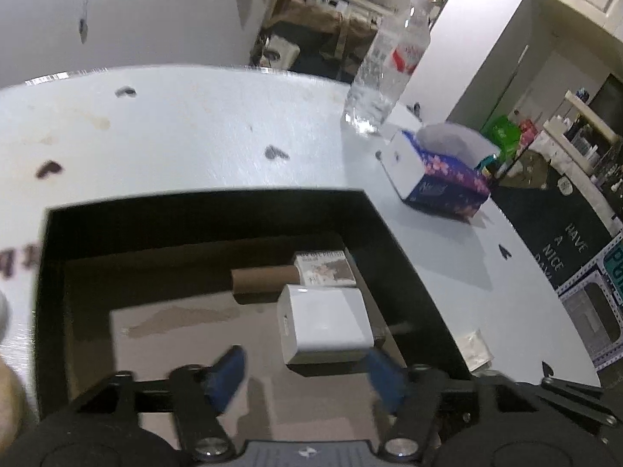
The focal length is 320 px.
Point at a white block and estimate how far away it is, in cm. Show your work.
Pixel: (323, 322)
Edge pixels: (279, 325), (369, 321)
Size in the image = sqrt((369 - 279)^2 + (325 - 321)^2) = 90 px
Physical size: about 5.5 cm
Depth = focal length * physical size / size in the image = 320 * 5.5 / 90 = 19.6 cm
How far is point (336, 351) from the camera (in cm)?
18.1
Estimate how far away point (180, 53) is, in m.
0.777
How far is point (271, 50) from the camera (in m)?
0.848
